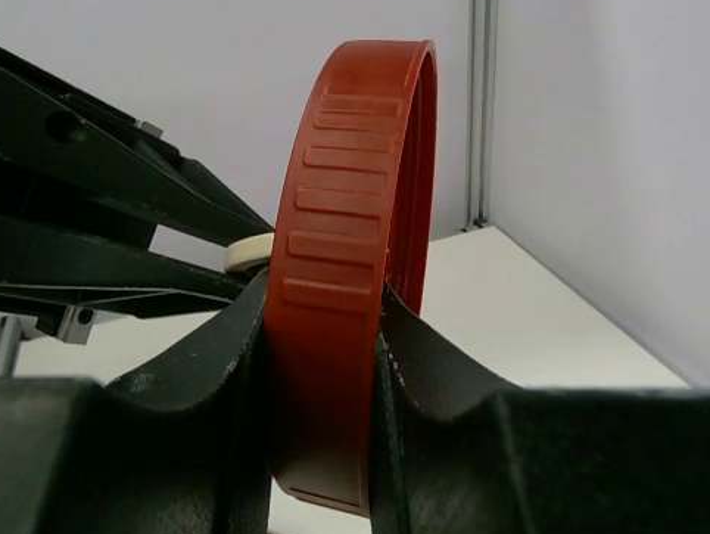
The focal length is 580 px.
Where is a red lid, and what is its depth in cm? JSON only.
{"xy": [352, 226], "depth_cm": 9.9}
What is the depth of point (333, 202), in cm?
10.1
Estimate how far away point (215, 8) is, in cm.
72.0
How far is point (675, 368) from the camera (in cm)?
62.7
